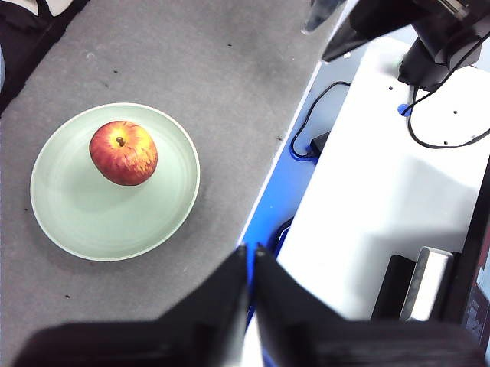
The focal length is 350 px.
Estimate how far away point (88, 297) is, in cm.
40.2
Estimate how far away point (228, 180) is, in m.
0.445
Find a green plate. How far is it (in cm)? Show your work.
Location: (99, 219)
Edges: (31, 181), (199, 181)
Span in pixels = 199 − 31 = 168 px
Real span ≈ 19.8 cm
Depth = focal length × real span ÷ span in pixels = 350 × 19.8 ÷ 168 = 41.2 cm
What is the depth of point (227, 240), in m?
0.423
